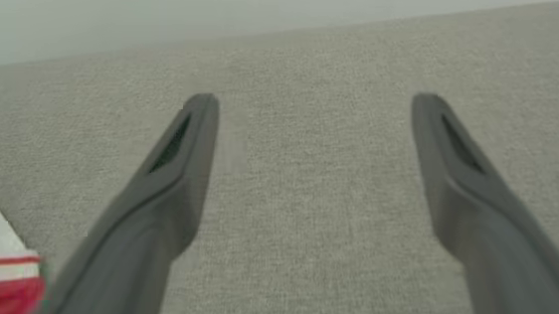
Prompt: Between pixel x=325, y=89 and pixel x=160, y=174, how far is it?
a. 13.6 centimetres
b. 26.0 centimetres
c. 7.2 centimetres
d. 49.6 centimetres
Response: b

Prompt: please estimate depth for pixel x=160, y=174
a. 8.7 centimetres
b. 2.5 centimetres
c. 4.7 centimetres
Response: a

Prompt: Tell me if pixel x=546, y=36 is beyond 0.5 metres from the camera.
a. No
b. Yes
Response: a

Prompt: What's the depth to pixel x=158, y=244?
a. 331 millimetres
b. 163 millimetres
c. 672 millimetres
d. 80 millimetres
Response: d

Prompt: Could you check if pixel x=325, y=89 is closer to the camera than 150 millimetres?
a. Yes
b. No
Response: b

